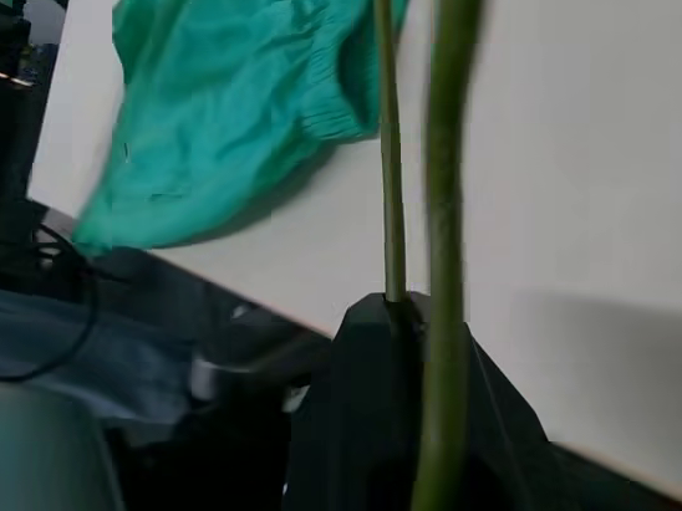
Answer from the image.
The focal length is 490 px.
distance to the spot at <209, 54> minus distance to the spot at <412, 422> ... 221 mm
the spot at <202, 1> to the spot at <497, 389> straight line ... 285 mm
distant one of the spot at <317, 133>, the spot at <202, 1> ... The spot at <202, 1>
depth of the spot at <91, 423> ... 292 mm
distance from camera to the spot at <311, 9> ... 218 mm
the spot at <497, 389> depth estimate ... 65 mm
